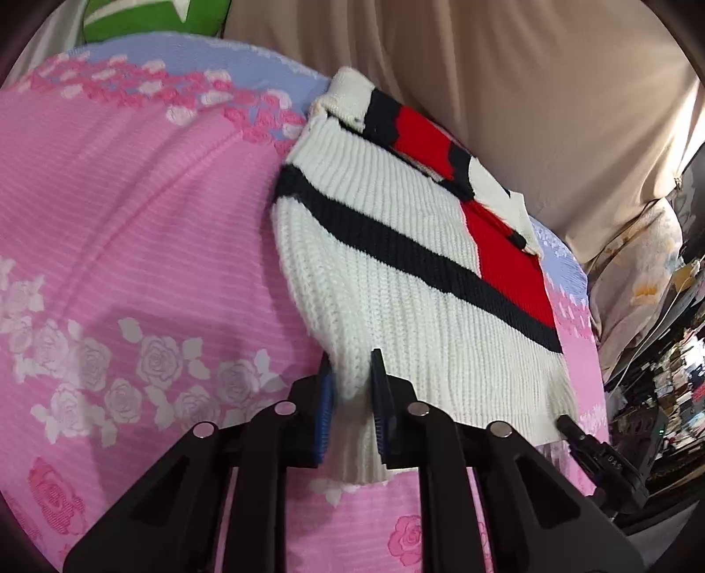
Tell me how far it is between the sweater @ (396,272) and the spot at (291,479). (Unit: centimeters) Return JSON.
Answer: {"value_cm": 13.3}
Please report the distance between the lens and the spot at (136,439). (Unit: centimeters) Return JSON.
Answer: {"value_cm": 7.0}
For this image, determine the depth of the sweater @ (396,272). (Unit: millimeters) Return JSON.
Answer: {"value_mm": 172}
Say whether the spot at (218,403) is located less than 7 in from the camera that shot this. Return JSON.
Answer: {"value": true}
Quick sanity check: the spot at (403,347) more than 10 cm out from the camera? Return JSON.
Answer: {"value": true}
